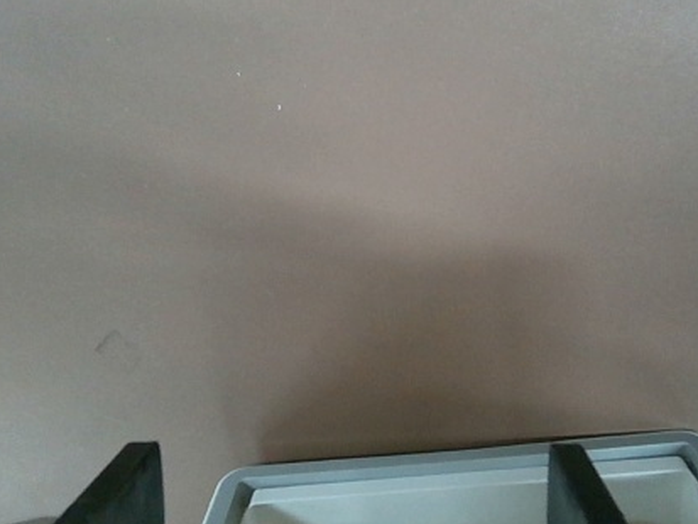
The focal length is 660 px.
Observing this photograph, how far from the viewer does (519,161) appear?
32.5 cm

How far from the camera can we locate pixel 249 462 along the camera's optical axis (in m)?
0.413

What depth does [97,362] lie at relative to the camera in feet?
1.309

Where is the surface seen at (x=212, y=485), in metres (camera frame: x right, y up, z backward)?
(-0.085, -0.140, -0.423)

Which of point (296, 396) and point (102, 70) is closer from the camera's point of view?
point (102, 70)

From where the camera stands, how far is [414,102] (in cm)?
32.1

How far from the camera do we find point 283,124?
33.3cm

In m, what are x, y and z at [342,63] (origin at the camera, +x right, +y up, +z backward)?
(-0.003, 0.097, -0.318)

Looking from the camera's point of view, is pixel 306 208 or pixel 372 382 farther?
pixel 372 382

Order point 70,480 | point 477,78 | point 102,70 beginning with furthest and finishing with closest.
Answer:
point 70,480, point 102,70, point 477,78

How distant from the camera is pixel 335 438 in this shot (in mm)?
400

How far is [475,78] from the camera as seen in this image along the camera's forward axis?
313 millimetres

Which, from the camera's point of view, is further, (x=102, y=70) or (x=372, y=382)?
(x=372, y=382)

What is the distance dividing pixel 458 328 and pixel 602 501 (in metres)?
0.241

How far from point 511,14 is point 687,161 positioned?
0.115 metres

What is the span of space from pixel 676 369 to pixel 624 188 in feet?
0.369

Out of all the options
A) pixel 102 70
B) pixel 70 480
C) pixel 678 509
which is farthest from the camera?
pixel 70 480

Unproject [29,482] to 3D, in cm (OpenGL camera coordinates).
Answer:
(-20.4, -14.1, -43.9)

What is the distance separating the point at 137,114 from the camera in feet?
1.115

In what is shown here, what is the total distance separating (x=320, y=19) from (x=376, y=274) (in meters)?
0.135

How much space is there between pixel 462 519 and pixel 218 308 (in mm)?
184

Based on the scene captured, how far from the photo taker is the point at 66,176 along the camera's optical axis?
1.173 ft

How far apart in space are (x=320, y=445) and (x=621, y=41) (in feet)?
0.920
